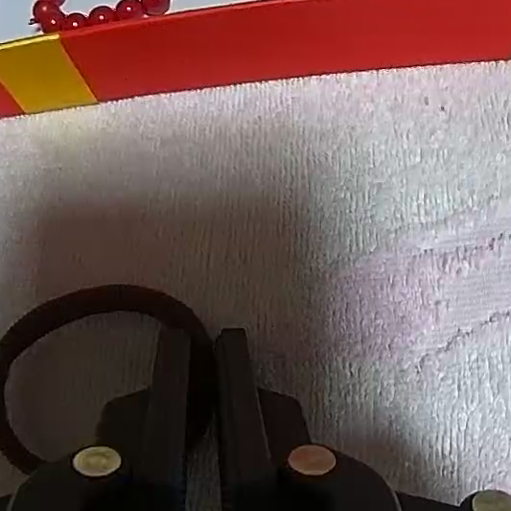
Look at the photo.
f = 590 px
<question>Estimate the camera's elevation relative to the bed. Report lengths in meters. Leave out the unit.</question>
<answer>0.121</answer>
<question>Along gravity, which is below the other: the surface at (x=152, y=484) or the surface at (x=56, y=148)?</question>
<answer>surface at (x=56, y=148)</answer>
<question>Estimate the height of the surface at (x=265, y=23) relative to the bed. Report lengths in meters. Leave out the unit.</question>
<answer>0.024</answer>
